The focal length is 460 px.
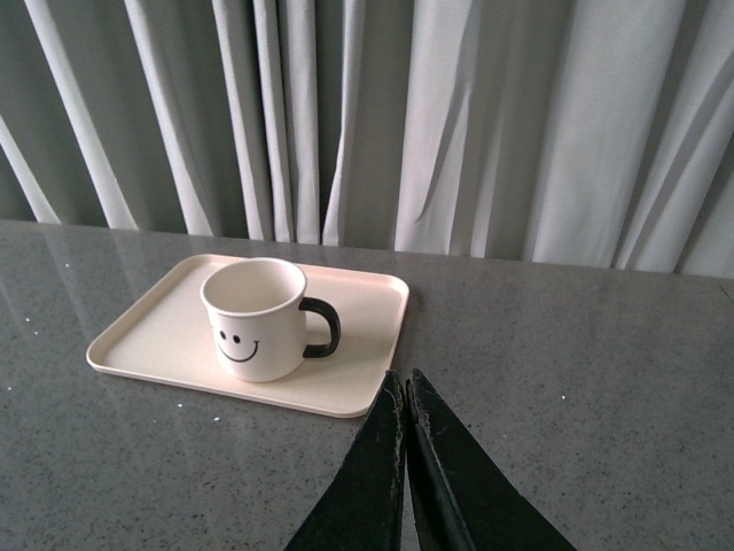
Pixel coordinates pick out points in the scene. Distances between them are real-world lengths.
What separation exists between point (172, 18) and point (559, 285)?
57.8 centimetres

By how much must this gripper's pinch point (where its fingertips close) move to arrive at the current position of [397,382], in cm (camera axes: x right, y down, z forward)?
(-0.2, -0.2, -0.7)

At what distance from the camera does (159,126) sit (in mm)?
611

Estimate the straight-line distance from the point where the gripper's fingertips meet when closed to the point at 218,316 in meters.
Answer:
0.317

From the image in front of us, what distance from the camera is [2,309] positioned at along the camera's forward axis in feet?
1.777

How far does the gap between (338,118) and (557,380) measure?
15.43 inches

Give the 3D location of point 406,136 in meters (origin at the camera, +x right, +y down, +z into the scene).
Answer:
(0.048, -0.178, 0.560)

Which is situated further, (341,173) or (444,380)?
(341,173)

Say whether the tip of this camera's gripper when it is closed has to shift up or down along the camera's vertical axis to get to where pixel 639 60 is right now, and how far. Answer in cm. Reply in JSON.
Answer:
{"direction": "up", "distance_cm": 24.3}

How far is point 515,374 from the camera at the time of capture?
1.464 ft

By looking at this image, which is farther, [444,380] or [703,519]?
[444,380]

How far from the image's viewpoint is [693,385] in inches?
16.98

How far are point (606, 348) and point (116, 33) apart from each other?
0.702 m

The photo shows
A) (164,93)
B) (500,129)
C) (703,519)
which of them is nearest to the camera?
(703,519)

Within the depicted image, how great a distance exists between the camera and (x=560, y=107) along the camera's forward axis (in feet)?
1.697

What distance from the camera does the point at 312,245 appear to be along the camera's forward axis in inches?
26.76

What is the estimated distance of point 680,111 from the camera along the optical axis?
476 mm

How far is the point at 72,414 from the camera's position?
1.323ft

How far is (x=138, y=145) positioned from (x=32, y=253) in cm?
22.0

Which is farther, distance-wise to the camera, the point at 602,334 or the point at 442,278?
the point at 442,278

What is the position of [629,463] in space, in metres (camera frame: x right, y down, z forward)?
(0.209, 0.145, 0.361)

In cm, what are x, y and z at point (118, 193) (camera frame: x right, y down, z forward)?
(-37.6, -13.2, 68.5)

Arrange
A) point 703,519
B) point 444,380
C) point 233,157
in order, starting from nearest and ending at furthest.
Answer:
point 703,519
point 444,380
point 233,157

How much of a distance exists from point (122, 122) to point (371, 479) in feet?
2.378

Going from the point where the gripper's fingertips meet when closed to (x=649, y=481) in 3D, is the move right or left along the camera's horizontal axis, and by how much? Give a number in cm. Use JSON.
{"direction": "right", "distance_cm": 20.8}

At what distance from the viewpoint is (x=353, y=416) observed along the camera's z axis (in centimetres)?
39.8

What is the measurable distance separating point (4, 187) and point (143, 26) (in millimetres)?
414
